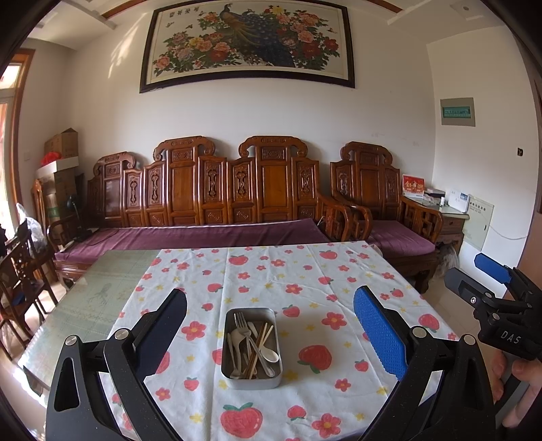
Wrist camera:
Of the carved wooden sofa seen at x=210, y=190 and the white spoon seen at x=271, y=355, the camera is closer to the white spoon.
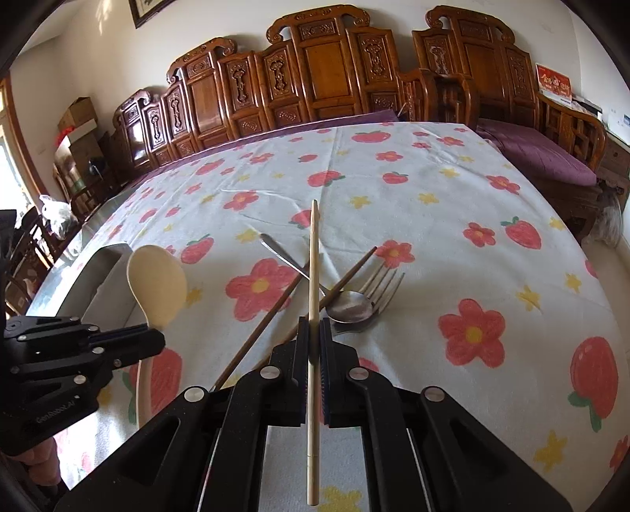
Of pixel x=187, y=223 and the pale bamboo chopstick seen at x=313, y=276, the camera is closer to the pale bamboo chopstick seen at x=313, y=276.
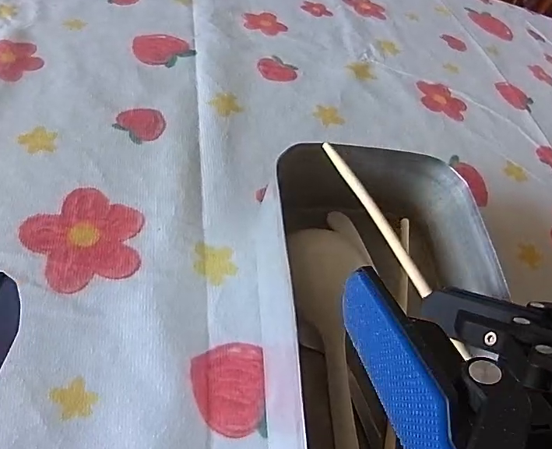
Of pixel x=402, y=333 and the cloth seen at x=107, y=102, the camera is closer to pixel x=402, y=333.
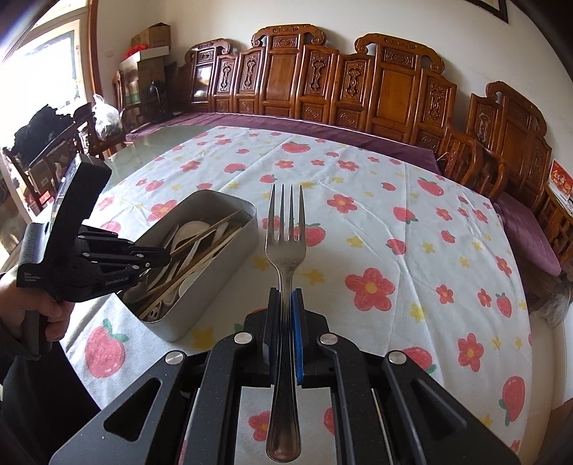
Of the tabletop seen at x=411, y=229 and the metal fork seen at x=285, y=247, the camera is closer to the metal fork.
